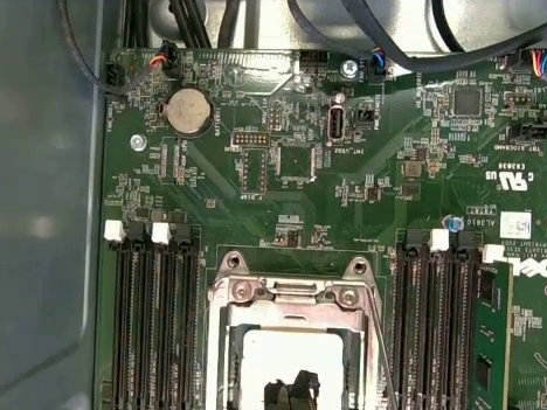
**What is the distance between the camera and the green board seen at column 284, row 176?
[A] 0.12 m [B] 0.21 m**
B

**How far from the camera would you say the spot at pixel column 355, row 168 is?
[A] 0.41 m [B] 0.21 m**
B

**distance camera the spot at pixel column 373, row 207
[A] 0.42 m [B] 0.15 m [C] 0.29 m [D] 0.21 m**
D

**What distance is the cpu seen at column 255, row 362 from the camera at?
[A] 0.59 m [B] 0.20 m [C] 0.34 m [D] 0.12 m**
B

